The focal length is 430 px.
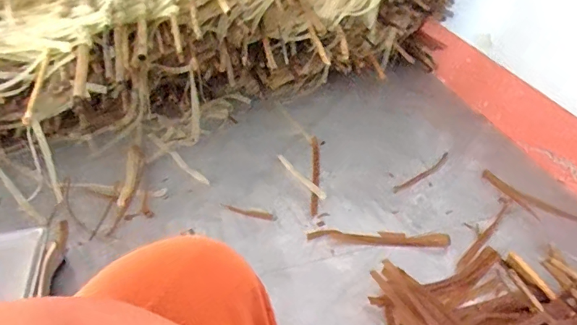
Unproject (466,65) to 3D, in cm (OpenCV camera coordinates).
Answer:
(61.7, -33.8, 147.9)

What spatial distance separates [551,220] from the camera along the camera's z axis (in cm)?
102.4

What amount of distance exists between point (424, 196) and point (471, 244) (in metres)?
0.171

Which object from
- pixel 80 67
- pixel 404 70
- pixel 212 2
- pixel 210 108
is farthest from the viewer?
pixel 404 70

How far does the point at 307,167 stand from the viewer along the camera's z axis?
3.793 ft

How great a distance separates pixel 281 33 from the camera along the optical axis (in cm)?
123.1

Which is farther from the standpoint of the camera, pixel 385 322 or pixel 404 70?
pixel 404 70

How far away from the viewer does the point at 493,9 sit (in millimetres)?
1288

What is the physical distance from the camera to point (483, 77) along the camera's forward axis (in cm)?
140.1

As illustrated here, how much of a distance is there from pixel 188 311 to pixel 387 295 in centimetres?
60.0

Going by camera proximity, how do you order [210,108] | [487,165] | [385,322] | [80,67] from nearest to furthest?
[385,322]
[80,67]
[487,165]
[210,108]

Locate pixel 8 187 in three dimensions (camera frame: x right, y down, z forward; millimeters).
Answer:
(-708, 63, 1078)

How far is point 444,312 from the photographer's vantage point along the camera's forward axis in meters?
0.823

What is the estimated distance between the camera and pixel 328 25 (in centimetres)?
119.7

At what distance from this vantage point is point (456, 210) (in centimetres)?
106.1

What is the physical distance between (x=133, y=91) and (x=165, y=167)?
255mm

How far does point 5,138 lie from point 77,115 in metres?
0.180

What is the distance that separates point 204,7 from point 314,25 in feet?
1.017

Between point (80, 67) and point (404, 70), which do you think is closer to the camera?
point (80, 67)

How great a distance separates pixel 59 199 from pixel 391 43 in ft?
3.838

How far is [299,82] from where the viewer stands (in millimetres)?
1413

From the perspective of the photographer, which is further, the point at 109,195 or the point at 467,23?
the point at 467,23

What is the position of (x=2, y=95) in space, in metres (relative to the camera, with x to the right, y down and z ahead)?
(-0.669, -0.157, 0.994)
